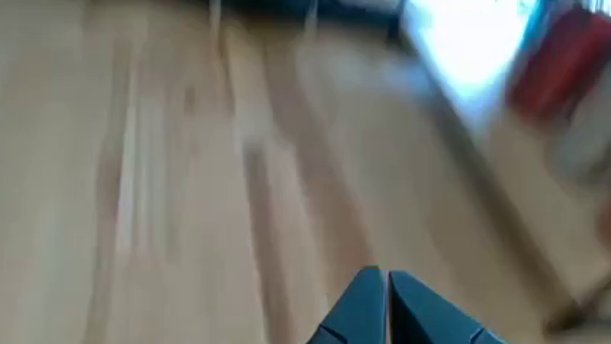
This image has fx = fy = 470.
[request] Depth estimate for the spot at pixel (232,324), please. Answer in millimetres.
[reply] 283 millimeters.
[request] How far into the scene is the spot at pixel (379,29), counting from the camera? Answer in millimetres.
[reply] 619 millimeters.
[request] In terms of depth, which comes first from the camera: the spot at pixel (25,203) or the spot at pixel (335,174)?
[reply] The spot at pixel (25,203).
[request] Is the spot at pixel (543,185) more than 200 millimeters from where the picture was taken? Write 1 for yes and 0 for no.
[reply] 1
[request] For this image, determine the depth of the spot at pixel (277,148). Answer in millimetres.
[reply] 411 millimeters.
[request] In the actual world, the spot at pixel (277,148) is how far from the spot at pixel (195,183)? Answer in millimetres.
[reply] 83 millimeters.
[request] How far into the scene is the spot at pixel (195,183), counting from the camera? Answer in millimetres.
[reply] 361 millimeters.
